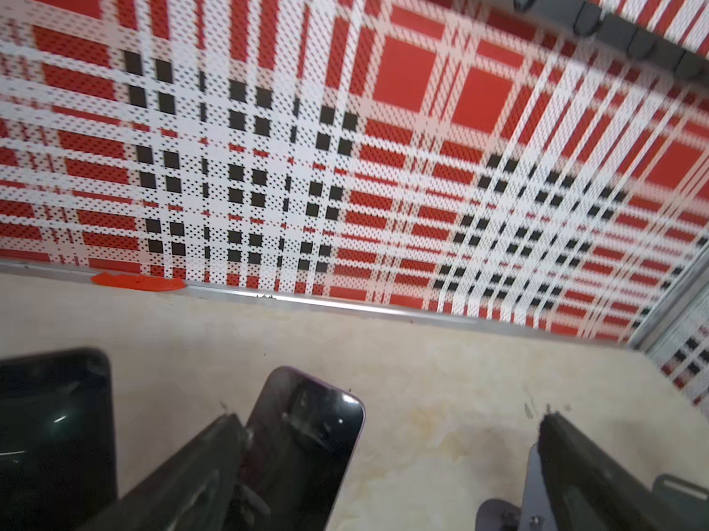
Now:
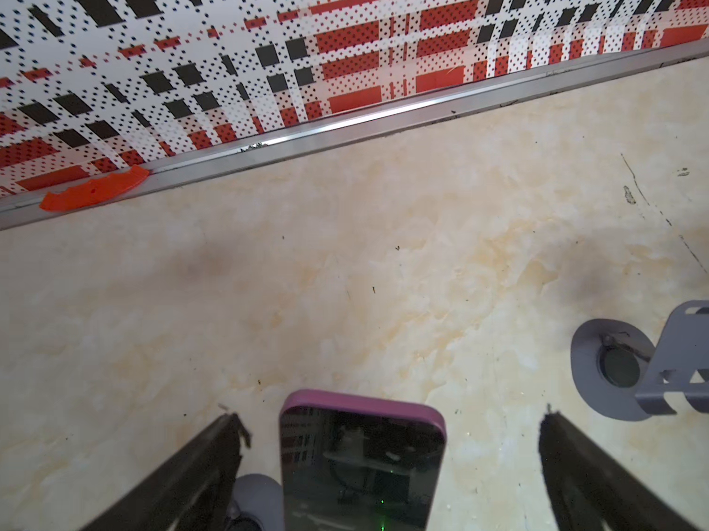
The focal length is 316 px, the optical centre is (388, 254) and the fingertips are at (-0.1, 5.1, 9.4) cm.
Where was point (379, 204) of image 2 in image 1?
[346, 356]
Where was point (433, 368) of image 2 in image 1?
[352, 498]
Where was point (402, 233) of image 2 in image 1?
[356, 381]
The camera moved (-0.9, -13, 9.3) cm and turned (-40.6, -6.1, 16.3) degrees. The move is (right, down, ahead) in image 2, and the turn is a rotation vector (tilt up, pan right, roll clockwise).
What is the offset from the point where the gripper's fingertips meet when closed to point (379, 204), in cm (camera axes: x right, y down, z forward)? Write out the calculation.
Match in image 1: (346, 356)
Lens distortion: small, but non-square pixels can throw off triangulation
Estimated depth ≈ 34.4 cm
Right of the camera ≈ -1.0 cm
Down from the camera ≈ -5.1 cm
Offset = (right, down, depth) − fingertips = (-1.0, -5.1, 34.4) − (-0.1, 5.1, 9.4) = (-0.9, -10.2, 25.0) cm
Between the fingers? no
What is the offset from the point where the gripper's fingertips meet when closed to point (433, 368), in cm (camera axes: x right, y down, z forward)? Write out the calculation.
Match in image 1: (352, 498)
Lens distortion: small
Without the rotation = (352, 498) rotated by (40.6, 6.1, -16.3) degrees = (417, 236)
Parallax in y = 236 − 368 = -132 px
Pixels from centre = 236 − 254 = -18 px
Depth = (focal length × move down − pixels from centre × move ahead) / parallax = (316 × (-13) − (-18) × 9.3) / (-132) = (-4108 − (-167.4)) / (-132) = -3940.6 / (-132) = 29.9 cm
Right of the camera ≈ 4.2 cm
Down from the camera ≈ 10.1 cm
Offset = (right, down, depth) − fingertips = (4.2, 10.1, 29.9) − (-0.1, 5.1, 9.4) = (4.3, 5.0, 20.5) cm
Between the fingers? no
